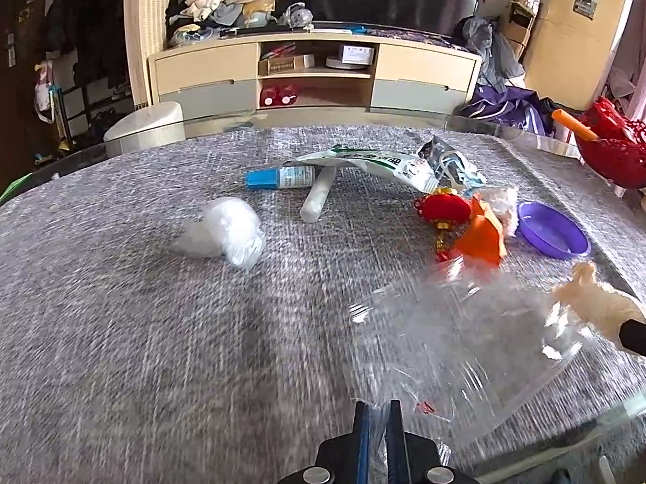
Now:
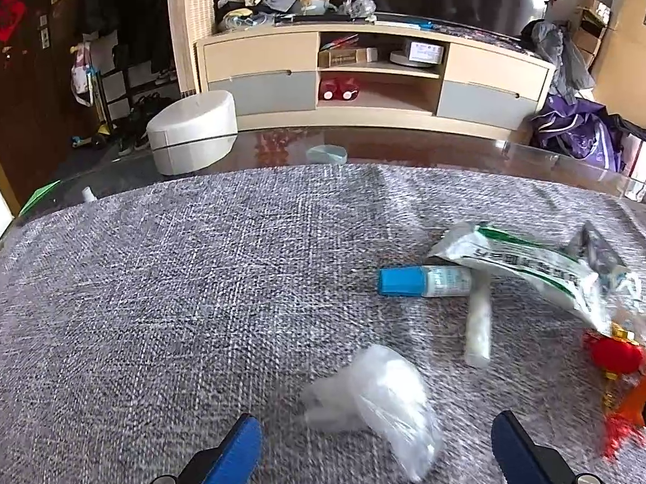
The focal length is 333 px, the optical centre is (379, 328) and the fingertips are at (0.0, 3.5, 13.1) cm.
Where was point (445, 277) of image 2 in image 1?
[293, 171]
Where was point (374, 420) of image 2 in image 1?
[216, 235]
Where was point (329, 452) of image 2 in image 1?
[193, 272]
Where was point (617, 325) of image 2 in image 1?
[440, 187]
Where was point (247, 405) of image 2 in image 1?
[149, 255]
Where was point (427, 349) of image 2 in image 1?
[273, 213]
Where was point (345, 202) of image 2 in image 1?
[241, 150]
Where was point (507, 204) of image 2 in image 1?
[374, 141]
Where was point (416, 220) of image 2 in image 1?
[290, 153]
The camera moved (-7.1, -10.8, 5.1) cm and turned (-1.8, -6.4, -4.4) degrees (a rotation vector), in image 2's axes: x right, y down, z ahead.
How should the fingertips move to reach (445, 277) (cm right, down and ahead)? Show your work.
In image 1: (293, 171)
Lens distortion: too large to triangulate
Depth ≈ 19.0 cm
Right of the camera = (x − centre x) × depth / focal length = (445 − 379) × 19.0 / 333 = 3.8 cm
Down from the camera = (y − centre y) × depth / focal length = (277 − 328) × 19.0 / 333 = -2.9 cm
Offset = (right, down, depth) − fingertips = (3.8, -2.9, 19.0) − (0.0, 3.5, 13.1) = (3.8, -6.4, 5.9) cm
If I closed now, would that point be between the fingertips? no
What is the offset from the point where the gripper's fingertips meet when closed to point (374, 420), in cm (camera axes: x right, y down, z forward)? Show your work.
In image 1: (216, 235)
Lens distortion: too large to triangulate
Depth ≈ 13.0 cm
Right of the camera = (x − centre x) × depth / focal length = (374 − 379) × 13.0 / 333 = -0.2 cm
Down from the camera = (y − centre y) × depth / focal length = (420 − 328) × 13.0 / 333 = 3.6 cm
Offset = (right, down, depth) − fingertips = (-0.2, 3.6, 13.0) − (0.0, 3.5, 13.1) = (-0.2, 0.1, -0.1) cm
If I closed now, would that point be between the fingertips? yes
